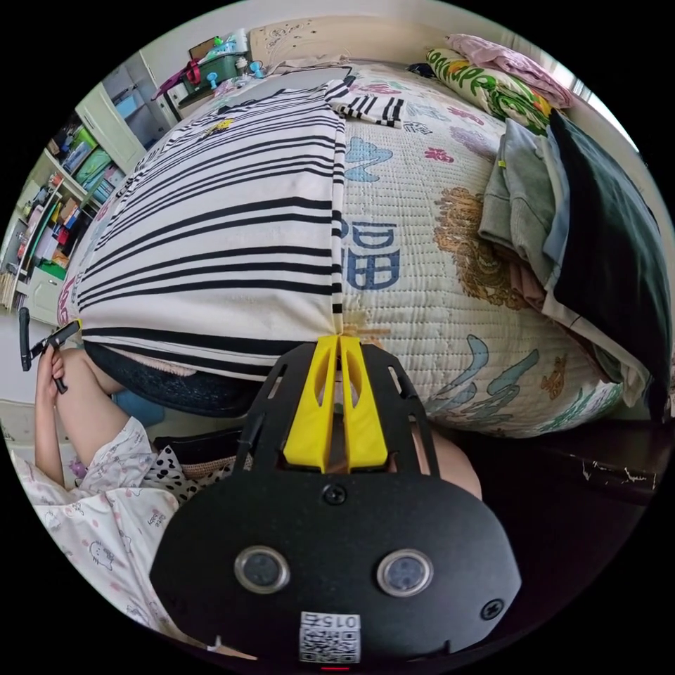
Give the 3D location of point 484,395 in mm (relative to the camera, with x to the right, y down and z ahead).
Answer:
(183, 64, 207)

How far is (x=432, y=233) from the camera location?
21.7 cm

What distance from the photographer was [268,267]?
0.207 meters

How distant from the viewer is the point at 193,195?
0.232 metres

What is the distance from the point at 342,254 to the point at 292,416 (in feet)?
0.663

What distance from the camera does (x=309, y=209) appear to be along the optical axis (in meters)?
0.218

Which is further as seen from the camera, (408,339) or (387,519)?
(408,339)

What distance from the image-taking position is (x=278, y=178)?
0.224 m

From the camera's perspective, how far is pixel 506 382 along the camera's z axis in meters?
0.200

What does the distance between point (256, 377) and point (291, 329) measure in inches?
2.55

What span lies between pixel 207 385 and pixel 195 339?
0.059 m

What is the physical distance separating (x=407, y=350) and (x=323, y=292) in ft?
0.359

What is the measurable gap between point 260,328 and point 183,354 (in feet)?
0.371

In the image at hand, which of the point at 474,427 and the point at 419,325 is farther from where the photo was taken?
the point at 474,427

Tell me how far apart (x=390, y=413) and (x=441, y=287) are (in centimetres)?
18.5

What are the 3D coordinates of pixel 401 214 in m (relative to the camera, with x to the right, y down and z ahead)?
(0.084, -0.176, 0.229)

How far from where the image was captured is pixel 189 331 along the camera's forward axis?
20.2 centimetres

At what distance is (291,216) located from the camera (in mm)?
215

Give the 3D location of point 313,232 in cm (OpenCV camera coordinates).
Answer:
(-3.1, -13.3, 21.4)

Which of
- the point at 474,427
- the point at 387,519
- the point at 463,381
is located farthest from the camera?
the point at 474,427

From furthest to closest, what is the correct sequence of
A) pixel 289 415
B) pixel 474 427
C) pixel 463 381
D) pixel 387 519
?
1. pixel 474 427
2. pixel 463 381
3. pixel 289 415
4. pixel 387 519

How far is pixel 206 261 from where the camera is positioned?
210mm

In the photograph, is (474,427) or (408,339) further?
(474,427)
